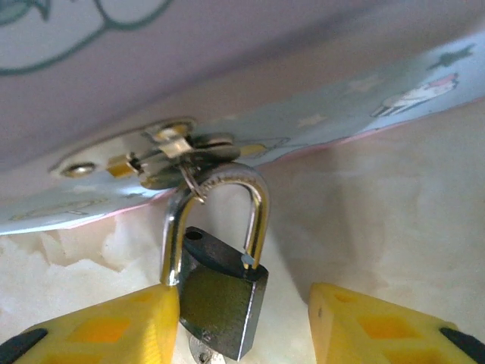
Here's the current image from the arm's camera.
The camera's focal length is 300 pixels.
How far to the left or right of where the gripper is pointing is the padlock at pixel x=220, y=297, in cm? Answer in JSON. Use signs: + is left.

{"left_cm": 0.7}

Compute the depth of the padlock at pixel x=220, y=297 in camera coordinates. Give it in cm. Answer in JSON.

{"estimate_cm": 8.6}

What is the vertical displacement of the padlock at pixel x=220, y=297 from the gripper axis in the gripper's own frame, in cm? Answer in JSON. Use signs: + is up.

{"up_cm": 0.6}

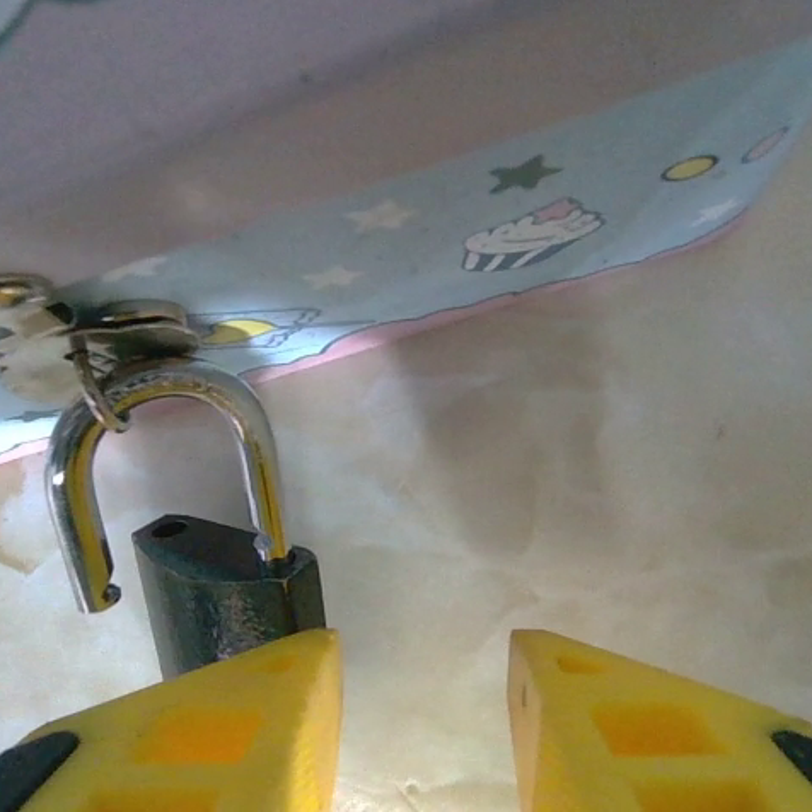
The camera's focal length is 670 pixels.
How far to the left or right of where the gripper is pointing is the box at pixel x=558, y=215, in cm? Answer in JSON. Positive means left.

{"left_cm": -1.4}

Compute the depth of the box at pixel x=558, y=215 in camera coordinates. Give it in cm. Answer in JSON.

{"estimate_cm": 7.0}

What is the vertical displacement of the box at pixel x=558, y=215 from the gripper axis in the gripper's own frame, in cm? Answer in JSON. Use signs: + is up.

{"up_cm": 6.0}

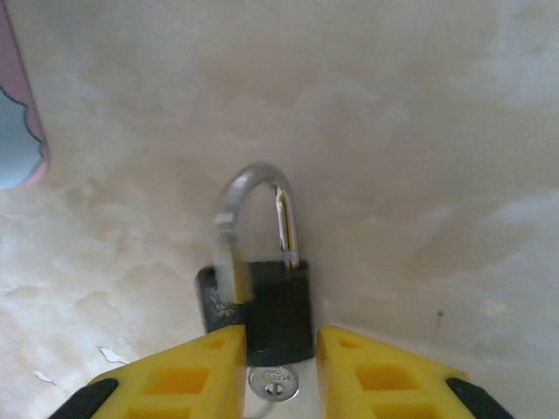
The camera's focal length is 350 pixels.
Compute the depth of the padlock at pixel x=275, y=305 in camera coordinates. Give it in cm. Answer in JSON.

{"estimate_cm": 9.3}

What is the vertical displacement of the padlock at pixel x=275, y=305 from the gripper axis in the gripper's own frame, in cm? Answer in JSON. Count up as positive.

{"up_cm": 0.9}

